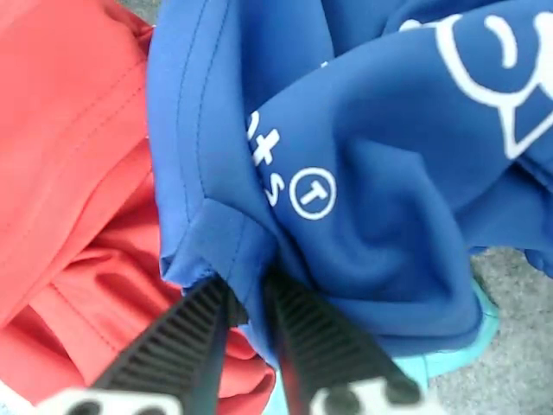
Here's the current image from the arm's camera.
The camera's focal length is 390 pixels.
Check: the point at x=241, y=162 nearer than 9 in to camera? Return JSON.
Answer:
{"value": true}
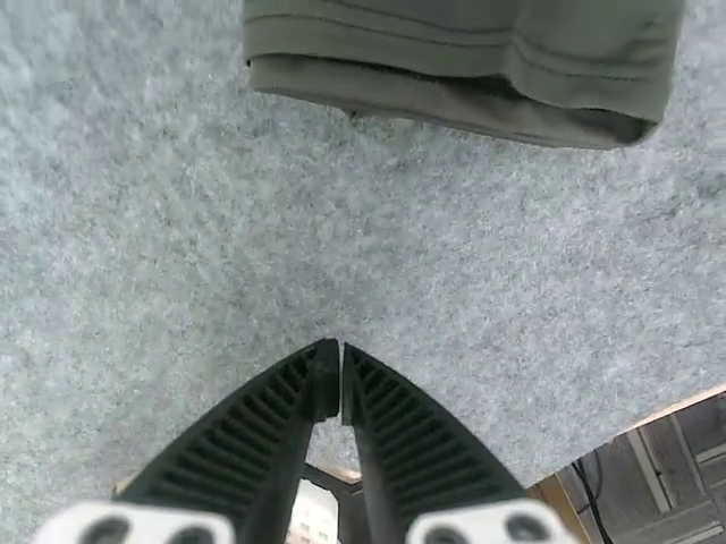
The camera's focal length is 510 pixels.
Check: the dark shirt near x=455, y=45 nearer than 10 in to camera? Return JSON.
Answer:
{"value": true}
